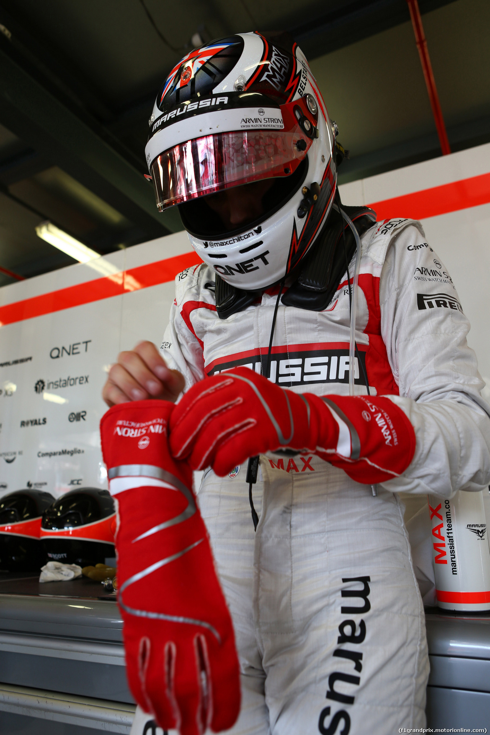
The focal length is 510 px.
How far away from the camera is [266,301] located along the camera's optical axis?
869 millimetres

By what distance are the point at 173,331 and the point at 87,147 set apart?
2.46 m

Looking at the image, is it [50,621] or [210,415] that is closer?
[210,415]

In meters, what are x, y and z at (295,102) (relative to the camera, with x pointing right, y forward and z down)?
(0.08, 0.85, -0.44)

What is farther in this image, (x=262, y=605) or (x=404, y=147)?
(x=404, y=147)

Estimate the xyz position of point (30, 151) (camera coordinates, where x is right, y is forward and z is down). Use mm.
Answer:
(-1424, 3402, -1437)

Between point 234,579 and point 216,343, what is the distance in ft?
1.26

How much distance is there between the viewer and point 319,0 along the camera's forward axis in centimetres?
235

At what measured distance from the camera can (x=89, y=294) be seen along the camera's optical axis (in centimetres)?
274

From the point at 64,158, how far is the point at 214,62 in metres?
2.37

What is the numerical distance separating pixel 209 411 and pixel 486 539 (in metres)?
0.56

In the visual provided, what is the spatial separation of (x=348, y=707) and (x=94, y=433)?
2166 mm

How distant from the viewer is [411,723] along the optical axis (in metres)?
0.55

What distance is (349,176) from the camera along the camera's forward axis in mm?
3656

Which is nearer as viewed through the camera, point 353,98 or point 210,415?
point 210,415

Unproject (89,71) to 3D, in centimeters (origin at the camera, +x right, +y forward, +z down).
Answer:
(-85, 279, -161)

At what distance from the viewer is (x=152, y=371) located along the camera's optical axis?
2.14 feet

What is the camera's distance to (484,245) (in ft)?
5.91

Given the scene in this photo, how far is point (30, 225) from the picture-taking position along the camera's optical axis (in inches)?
171

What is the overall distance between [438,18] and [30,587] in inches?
116

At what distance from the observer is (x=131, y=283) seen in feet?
8.51

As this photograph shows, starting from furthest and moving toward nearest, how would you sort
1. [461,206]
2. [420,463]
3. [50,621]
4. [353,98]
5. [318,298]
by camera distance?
[353,98], [461,206], [50,621], [318,298], [420,463]

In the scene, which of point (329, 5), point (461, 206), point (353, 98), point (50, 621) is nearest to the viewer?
point (50, 621)
